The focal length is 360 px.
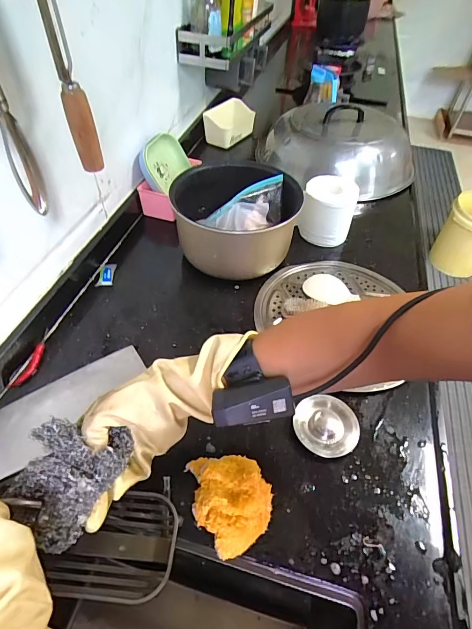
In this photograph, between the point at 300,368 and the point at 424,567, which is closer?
the point at 300,368

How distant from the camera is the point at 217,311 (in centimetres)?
62.5

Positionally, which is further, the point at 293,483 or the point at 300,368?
the point at 293,483

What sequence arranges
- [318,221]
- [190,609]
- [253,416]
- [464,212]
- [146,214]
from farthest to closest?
[464,212], [146,214], [318,221], [190,609], [253,416]

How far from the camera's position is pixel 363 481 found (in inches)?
17.55

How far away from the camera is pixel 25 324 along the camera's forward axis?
537 mm

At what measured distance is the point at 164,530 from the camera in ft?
1.227

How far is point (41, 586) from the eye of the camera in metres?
0.264

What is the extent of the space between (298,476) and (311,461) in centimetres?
2.6

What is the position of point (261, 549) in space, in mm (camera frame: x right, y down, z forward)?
(27, 254, 393)

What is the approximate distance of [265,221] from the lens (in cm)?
68.9

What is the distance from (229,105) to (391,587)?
1.168m

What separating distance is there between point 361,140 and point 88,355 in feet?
2.590

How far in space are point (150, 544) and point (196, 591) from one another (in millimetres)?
234

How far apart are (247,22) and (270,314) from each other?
32.03 inches

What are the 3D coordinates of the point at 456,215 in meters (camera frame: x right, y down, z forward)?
(1.138, -0.509, 1.880)

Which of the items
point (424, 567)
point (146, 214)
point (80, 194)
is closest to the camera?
point (424, 567)

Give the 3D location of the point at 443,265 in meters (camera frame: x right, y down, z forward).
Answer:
(1.101, -0.262, 1.929)

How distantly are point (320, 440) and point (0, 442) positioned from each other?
410 millimetres

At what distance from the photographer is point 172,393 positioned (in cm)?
35.6

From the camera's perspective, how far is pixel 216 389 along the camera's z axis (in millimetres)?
331

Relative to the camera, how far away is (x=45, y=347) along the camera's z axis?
1.835ft
